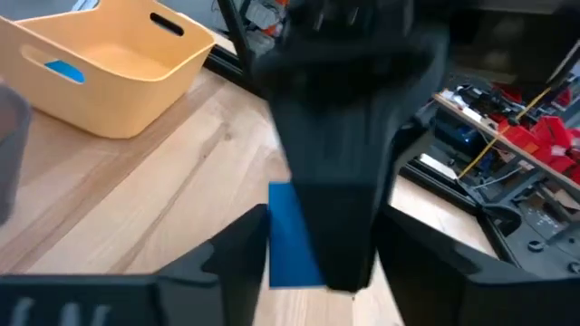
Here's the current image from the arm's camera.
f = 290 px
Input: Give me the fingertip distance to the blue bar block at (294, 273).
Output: 2 cm
